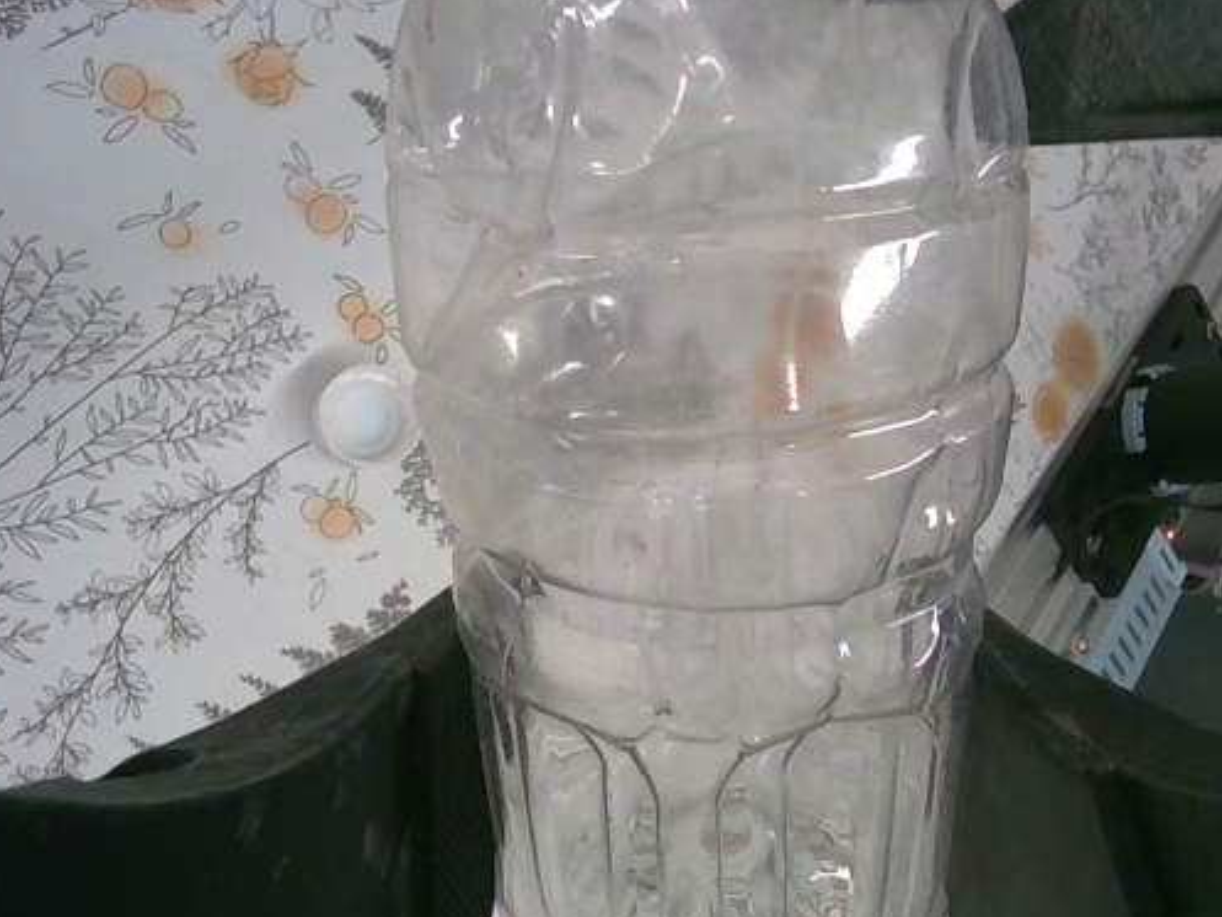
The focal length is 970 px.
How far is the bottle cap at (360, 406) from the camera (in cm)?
29.8
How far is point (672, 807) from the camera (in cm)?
9.6
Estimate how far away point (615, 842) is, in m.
0.100
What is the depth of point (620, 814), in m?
0.098
